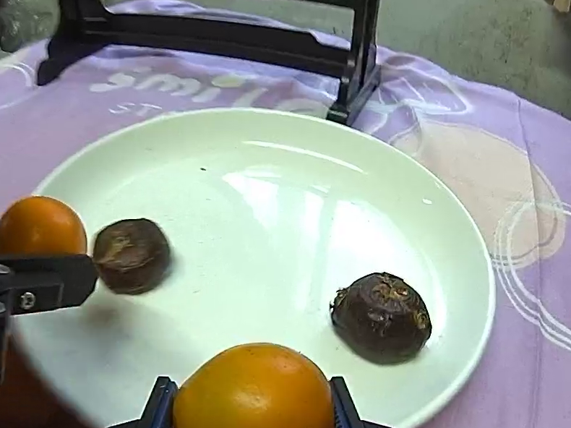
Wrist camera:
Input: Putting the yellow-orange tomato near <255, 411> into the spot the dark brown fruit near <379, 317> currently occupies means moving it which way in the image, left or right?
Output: Right.
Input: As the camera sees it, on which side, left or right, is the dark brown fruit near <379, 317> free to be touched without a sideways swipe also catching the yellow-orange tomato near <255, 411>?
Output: Right.
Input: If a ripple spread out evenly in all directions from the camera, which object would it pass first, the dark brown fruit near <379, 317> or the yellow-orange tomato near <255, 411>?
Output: The yellow-orange tomato.
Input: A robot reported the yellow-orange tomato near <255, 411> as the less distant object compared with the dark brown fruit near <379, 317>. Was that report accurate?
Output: Yes.
